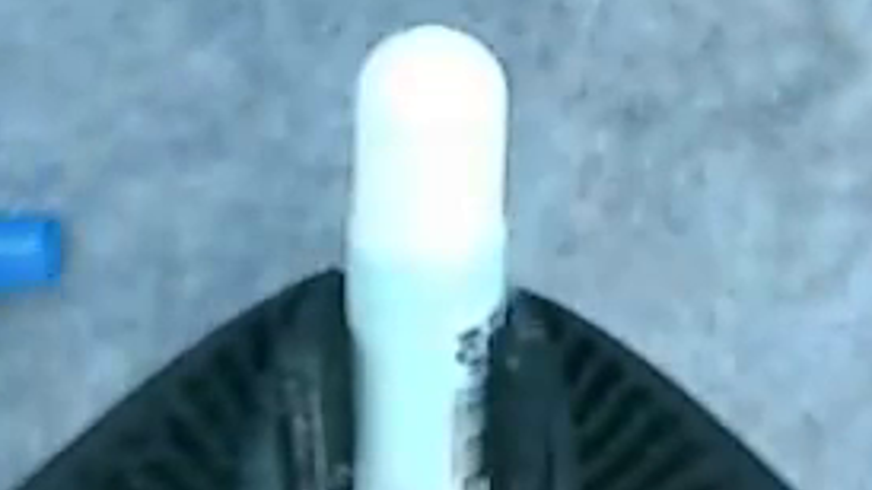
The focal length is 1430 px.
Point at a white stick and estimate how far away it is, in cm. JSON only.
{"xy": [428, 284], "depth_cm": 12.2}
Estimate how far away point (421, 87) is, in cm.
12.1
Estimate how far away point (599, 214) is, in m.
0.171
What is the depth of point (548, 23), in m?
0.163
